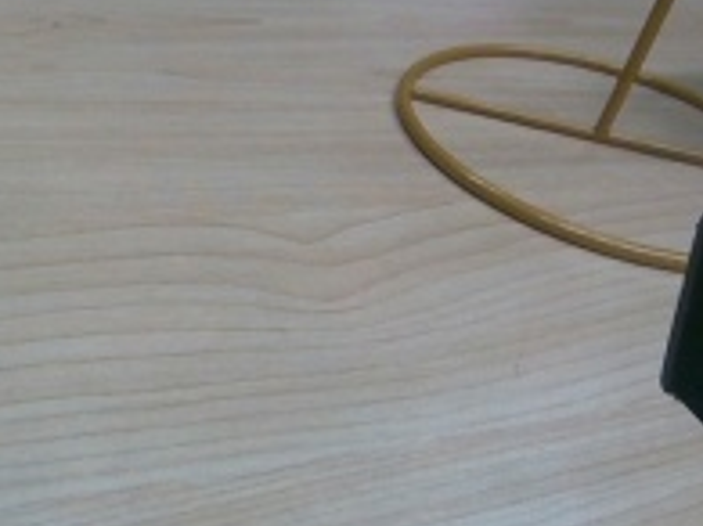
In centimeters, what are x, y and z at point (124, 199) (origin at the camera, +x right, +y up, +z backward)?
(-6.8, 1.9, -22.6)

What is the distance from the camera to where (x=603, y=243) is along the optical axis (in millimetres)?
260

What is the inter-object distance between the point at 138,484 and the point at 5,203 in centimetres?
10.1

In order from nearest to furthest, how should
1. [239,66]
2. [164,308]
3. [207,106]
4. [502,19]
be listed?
[164,308] < [207,106] < [239,66] < [502,19]

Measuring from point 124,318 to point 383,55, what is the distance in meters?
0.207

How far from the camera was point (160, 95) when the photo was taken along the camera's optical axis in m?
0.281

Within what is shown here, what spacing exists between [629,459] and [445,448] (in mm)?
43

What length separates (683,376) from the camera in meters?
0.098

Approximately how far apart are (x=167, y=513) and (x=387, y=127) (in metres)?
0.184

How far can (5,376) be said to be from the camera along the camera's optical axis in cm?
16.6

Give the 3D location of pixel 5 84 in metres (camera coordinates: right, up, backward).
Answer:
(-0.125, 0.065, -0.263)

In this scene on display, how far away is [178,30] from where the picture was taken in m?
0.330

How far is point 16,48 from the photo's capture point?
0.286 metres

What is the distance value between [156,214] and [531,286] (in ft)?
0.364

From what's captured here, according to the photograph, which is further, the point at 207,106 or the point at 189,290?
the point at 207,106

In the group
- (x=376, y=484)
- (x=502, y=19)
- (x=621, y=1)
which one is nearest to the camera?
(x=376, y=484)

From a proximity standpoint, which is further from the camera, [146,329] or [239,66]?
[239,66]

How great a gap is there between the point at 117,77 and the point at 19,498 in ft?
0.604

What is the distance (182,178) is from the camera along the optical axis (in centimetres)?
24.2

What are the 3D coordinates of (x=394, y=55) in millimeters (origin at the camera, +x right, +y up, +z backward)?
(18, 93, -354)

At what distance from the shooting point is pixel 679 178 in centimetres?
31.2

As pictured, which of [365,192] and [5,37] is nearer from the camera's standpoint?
[365,192]

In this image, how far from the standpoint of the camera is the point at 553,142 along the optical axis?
1.032ft
